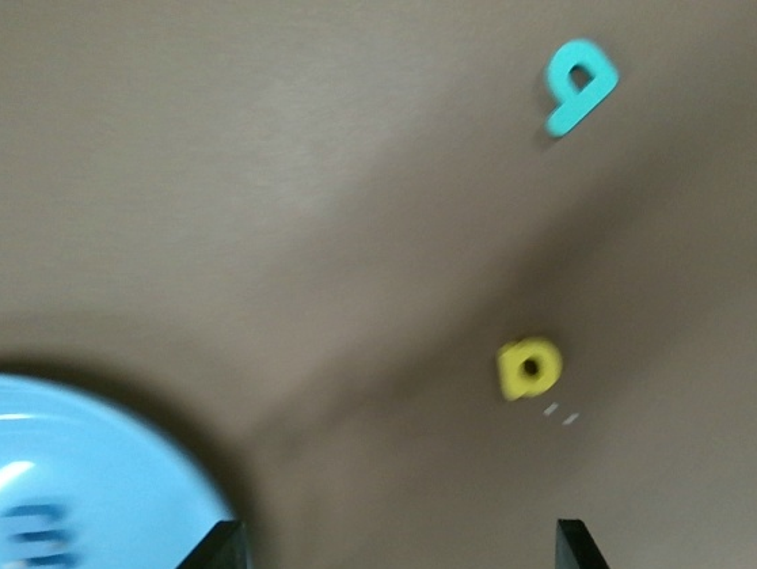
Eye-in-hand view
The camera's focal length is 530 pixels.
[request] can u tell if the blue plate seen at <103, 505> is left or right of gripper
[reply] Left, I think.
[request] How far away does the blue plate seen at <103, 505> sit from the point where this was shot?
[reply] Roughly 243 millimeters from the viewpoint.
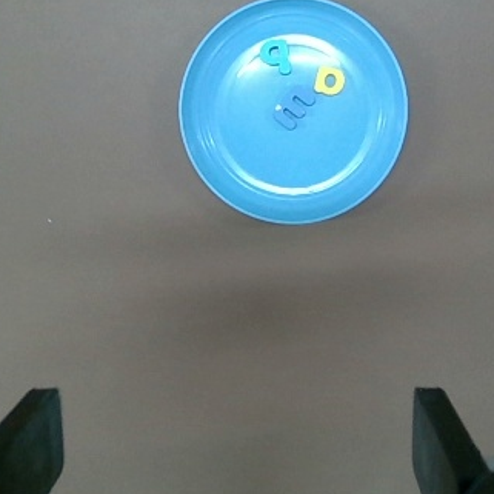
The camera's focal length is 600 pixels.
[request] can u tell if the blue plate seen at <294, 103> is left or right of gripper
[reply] Right, I think.
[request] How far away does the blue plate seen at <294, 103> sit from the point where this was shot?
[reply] Roughly 531 millimeters from the viewpoint.
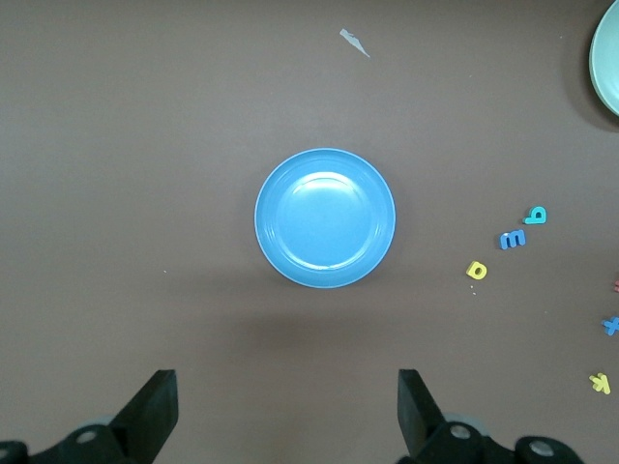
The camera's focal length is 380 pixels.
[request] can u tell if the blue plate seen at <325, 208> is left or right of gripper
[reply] Right, I think.
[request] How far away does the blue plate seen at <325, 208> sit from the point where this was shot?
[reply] Roughly 543 millimeters from the viewpoint.
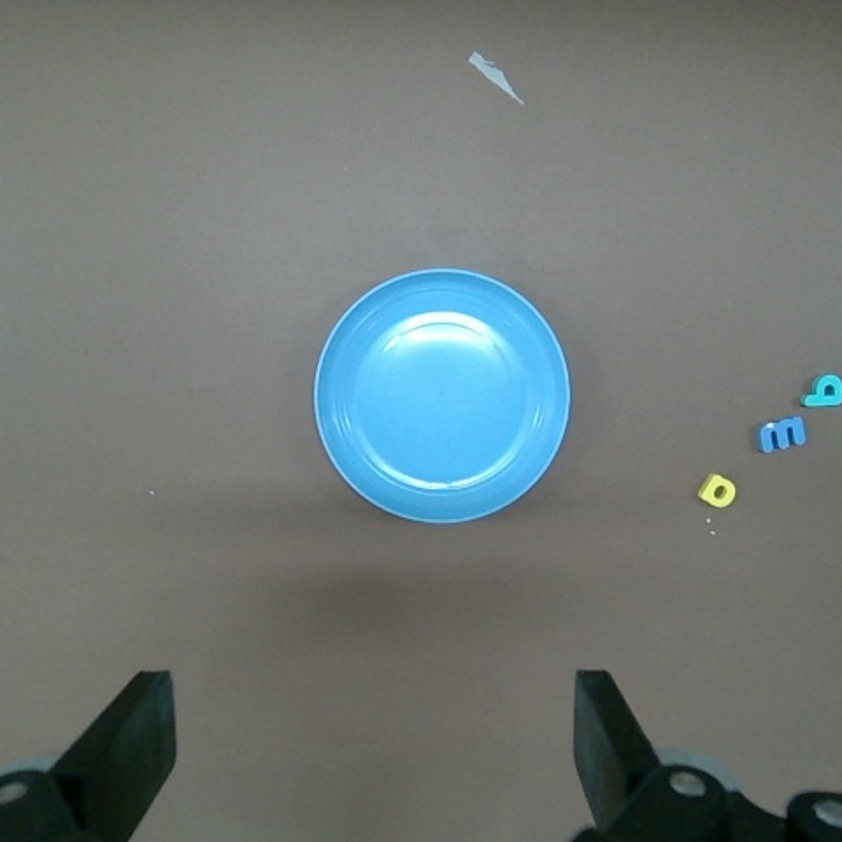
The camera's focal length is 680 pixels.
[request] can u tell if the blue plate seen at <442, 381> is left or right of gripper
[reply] Right, I think.
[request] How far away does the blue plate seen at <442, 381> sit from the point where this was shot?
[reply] Roughly 543 millimeters from the viewpoint.
